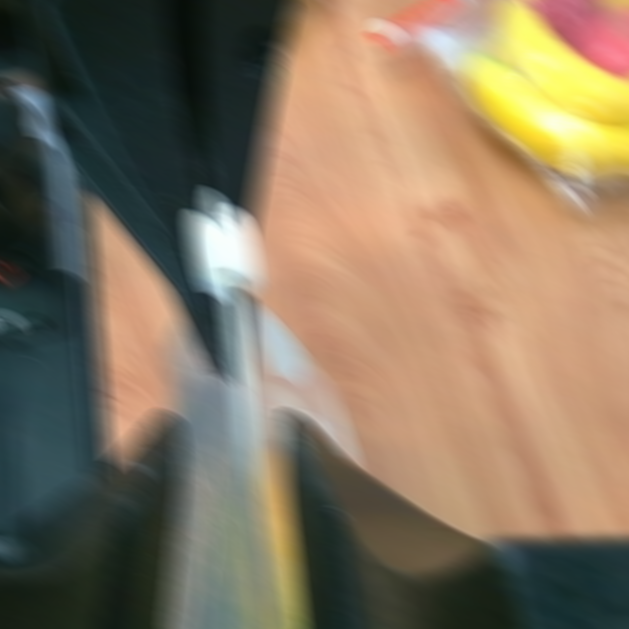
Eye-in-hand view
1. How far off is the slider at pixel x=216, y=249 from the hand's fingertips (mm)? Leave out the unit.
44
